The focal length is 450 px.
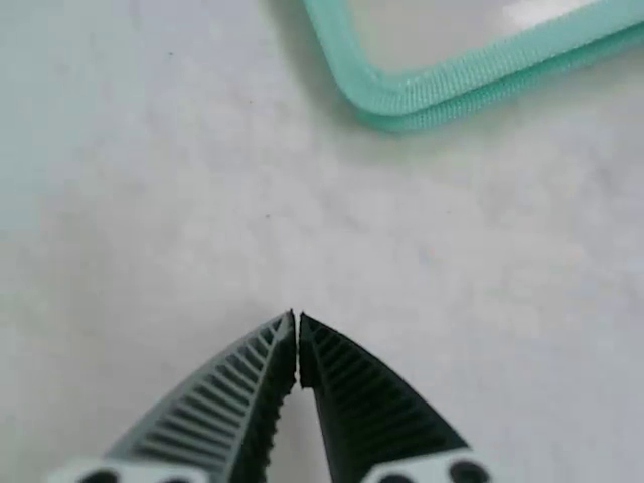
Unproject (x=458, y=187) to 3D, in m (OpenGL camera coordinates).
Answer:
(0.046, 0.019, -0.153)

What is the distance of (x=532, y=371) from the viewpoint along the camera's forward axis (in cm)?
14.0

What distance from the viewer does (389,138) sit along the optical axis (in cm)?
16.0

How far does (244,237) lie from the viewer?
0.16 metres

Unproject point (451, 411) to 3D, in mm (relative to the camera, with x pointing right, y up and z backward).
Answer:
(40, -52, -142)

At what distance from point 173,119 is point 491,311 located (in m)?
0.14

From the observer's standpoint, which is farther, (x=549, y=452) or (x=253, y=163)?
(x=253, y=163)

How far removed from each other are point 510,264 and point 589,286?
0.02 metres

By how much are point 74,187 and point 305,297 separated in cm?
10.3

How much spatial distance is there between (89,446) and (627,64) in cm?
22.5

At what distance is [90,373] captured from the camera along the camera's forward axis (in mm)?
165

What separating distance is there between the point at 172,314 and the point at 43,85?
0.12m

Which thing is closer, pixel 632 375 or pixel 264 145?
pixel 632 375

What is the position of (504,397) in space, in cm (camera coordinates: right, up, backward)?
(5.6, -4.8, -14.0)

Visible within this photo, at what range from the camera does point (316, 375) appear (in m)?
0.11

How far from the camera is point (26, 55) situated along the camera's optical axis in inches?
7.57

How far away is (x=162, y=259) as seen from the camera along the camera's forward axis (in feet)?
0.55

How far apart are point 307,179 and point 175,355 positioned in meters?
0.08

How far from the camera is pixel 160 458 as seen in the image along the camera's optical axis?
80 mm

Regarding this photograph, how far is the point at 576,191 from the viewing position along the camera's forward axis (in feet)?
0.48
